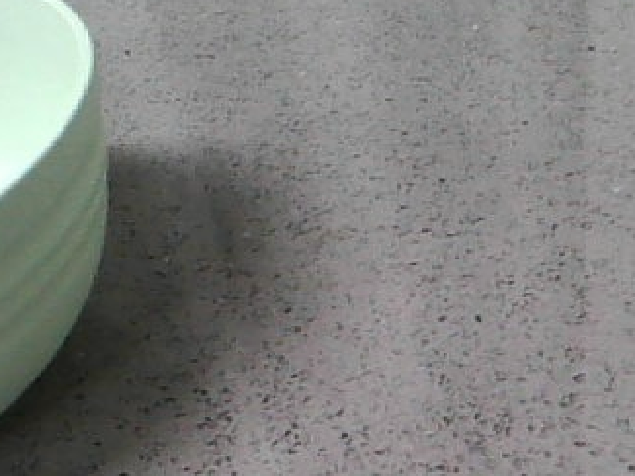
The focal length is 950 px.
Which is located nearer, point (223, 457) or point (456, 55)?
point (223, 457)

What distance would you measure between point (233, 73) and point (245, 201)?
4.28 inches

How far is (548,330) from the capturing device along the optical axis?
290 mm

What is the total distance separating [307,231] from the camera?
351 millimetres

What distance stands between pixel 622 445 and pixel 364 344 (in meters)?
0.09

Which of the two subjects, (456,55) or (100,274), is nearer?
(100,274)

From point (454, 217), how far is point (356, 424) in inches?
3.95

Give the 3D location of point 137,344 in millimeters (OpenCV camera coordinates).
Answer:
(-59, 35, 316)

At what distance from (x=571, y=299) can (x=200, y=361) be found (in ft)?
0.39

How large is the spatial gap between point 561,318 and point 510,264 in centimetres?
3.1

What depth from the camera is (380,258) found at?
332 mm

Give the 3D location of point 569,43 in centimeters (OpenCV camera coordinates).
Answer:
(11.1, -8.5, 42.7)

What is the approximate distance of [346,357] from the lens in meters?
0.29

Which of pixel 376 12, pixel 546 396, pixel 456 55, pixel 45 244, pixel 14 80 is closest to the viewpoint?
pixel 45 244

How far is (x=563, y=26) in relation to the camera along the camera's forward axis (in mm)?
441

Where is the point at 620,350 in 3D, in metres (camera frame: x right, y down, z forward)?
(0.089, 0.033, 0.279)

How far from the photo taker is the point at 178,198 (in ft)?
1.25

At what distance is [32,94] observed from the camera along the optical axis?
12.79 inches

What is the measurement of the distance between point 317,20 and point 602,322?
0.26m

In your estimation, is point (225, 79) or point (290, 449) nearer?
point (290, 449)

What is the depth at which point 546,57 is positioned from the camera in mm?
421

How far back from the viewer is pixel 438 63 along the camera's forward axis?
43.4 centimetres

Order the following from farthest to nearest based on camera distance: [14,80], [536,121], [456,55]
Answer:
[456,55] > [536,121] > [14,80]
